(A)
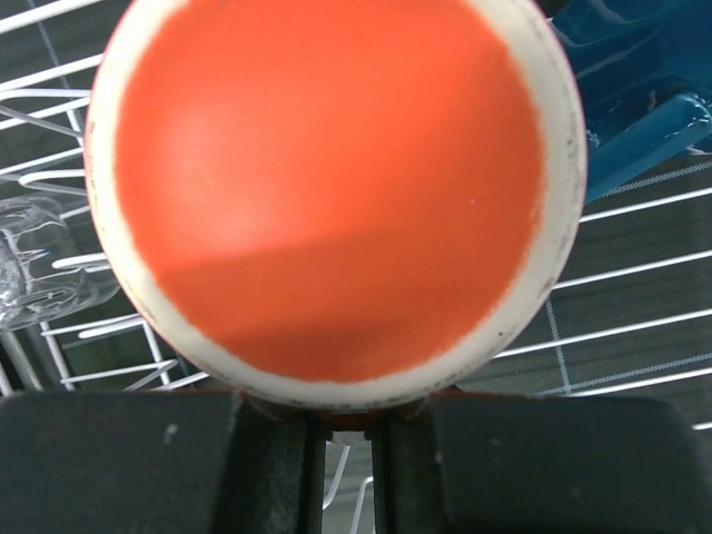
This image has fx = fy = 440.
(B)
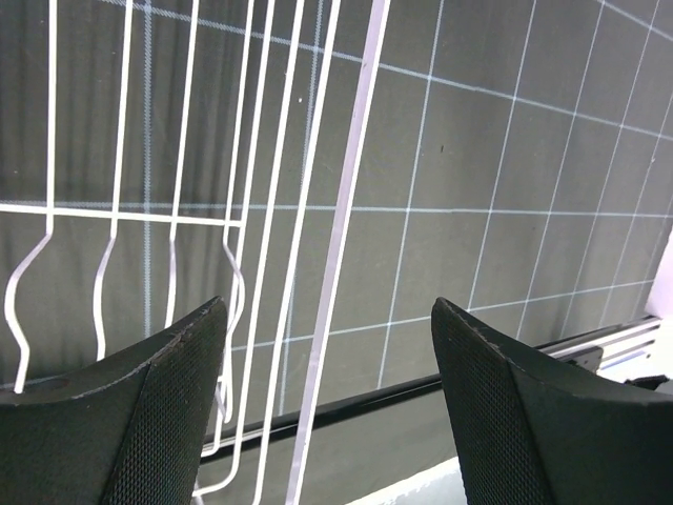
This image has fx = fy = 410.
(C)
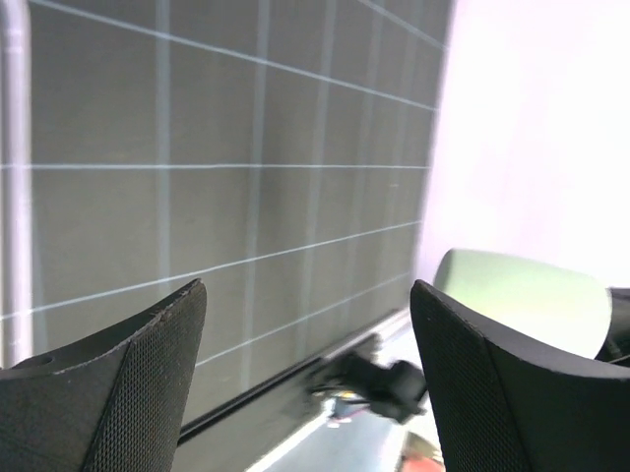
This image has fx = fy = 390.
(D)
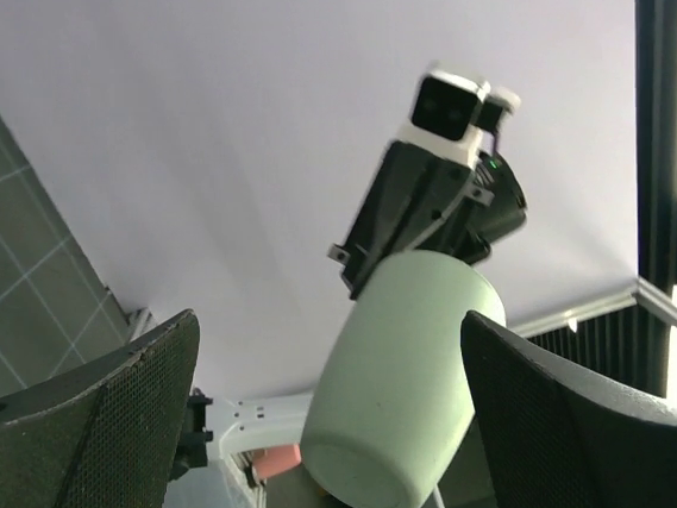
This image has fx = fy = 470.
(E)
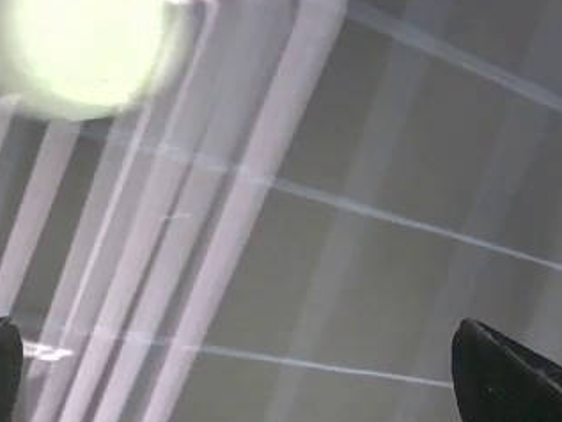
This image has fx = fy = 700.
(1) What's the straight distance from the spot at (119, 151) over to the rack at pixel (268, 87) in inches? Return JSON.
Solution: {"result_in": 4}
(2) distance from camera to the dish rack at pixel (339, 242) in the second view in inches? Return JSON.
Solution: {"result_in": 8}
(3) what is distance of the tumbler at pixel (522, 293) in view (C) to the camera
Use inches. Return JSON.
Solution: {"result_in": 11}
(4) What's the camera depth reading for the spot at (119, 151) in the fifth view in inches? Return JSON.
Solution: {"result_in": 14}
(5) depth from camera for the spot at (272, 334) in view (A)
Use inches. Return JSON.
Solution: {"result_in": 2}
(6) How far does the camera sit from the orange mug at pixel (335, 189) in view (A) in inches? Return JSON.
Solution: {"result_in": 2}
